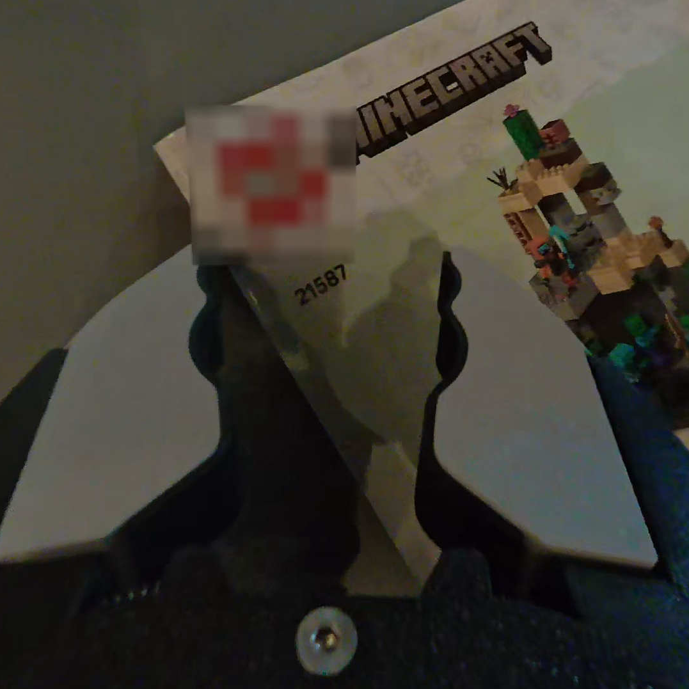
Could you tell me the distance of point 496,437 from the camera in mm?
78

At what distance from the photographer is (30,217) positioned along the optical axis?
0.437 ft

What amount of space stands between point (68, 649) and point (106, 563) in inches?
0.50

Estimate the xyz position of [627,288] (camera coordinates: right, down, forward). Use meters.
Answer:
(0.092, -0.020, 0.169)

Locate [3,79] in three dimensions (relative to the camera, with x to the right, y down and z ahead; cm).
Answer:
(-9.4, -7.3, 13.2)

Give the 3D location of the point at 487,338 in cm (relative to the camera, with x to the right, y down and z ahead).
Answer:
(2.6, -0.2, 9.6)

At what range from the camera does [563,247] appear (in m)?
0.164

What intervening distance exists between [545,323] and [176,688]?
81 mm

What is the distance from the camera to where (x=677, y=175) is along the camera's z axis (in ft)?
0.570

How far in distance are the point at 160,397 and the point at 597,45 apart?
18.3 centimetres

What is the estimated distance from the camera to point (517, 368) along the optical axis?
0.294ft

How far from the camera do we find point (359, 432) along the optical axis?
15.0 cm

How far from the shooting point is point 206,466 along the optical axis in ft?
0.236

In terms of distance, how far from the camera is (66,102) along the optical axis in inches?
5.32

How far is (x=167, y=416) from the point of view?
3.10 inches
